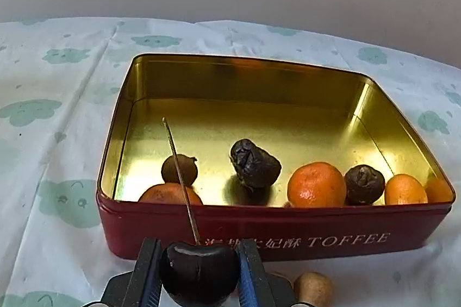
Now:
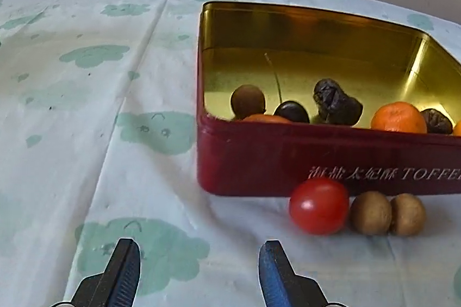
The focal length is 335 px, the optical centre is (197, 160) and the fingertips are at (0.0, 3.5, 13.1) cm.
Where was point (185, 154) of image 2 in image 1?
[97, 227]
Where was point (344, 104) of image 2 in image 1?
[258, 167]
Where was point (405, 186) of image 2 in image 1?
[317, 255]
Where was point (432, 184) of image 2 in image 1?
[348, 248]
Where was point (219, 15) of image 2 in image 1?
[150, 66]
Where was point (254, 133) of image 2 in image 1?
[149, 214]
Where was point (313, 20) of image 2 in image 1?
[248, 69]
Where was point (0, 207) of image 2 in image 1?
out of view
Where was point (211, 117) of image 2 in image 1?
[106, 197]
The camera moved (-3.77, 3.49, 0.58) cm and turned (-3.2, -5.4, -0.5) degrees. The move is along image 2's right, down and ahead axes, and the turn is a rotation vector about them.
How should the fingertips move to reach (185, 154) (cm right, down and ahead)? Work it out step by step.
In image 1: (97, 227)
Lens distortion: too large to triangulate
Depth by eye ≈ 20.9 cm
Right of the camera = (x - centre x) * depth / focal length = (185 - 197) * 20.9 / 335 = -0.7 cm
Down from the camera = (y - centre y) * depth / focal length = (154 - 160) * 20.9 / 335 = -0.4 cm
Offset = (right, down, depth) - fingertips = (-0.7, -0.4, 20.9) - (0.0, 3.5, 13.1) = (-0.7, -3.9, 7.8) cm
Between the fingers? no
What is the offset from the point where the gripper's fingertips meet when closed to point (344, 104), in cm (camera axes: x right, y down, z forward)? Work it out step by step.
In image 1: (258, 167)
Lens distortion: too large to triangulate
Depth by eye ≈ 21.0 cm
Right of the camera ≈ 10.0 cm
Down from the camera ≈ -3.8 cm
Offset = (right, down, depth) - fingertips = (10.0, -3.8, 21.0) - (0.0, 3.5, 13.1) = (10.0, -7.3, 7.9) cm
Between the fingers? no
